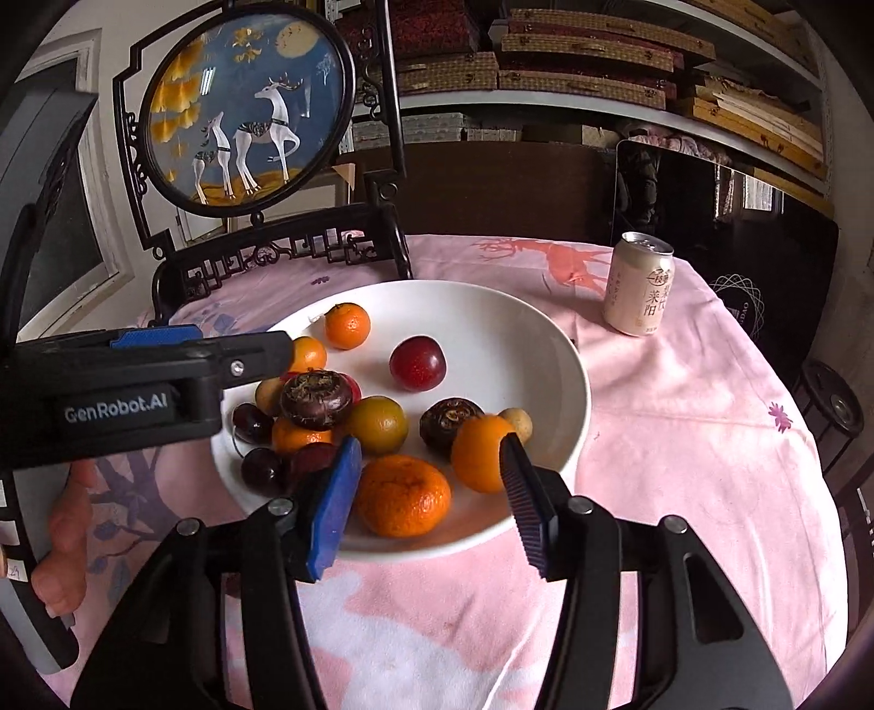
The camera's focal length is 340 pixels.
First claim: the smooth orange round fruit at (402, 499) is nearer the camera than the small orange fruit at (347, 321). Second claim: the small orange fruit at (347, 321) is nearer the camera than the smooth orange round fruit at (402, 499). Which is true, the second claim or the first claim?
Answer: the first claim
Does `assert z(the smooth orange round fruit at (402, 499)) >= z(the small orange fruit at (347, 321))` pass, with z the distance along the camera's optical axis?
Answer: no
